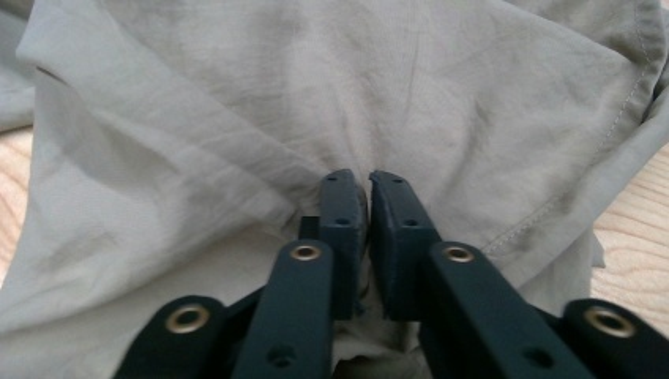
Let me know how far beyond point column 319, row 264 the cloth at column 316, row 87 sits along the viewing direction. Answer in centimetres. Roughly is fine. Answer in JSON.
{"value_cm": 6}

In terms of distance from the camera, does point column 81, row 310 exceed point column 601, row 119? Answer in JSON.
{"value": false}

From this vantage point, how far off is point column 376, row 141 (centimetres)? Roughly is fine. Answer in JSON.
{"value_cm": 13}

Camera-to-point column 60, row 250 range (centimetres)? Roughly is fine. Answer in JSON.
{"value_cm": 9}

